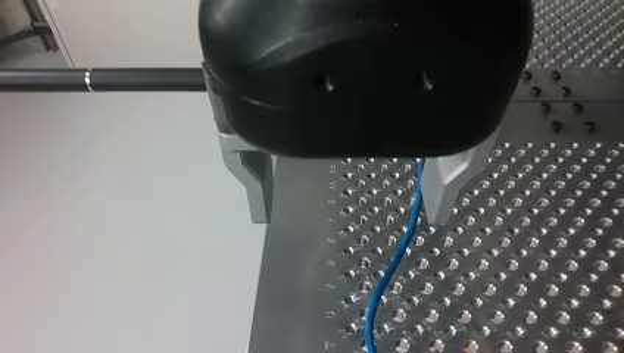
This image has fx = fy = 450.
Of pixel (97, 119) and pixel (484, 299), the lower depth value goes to pixel (484, 299).
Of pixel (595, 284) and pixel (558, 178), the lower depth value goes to pixel (595, 284).
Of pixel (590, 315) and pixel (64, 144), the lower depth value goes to pixel (590, 315).
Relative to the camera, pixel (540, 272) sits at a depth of 11.9in.
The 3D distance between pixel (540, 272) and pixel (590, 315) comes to 1.5in.
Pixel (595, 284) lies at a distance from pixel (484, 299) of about 3.0in.
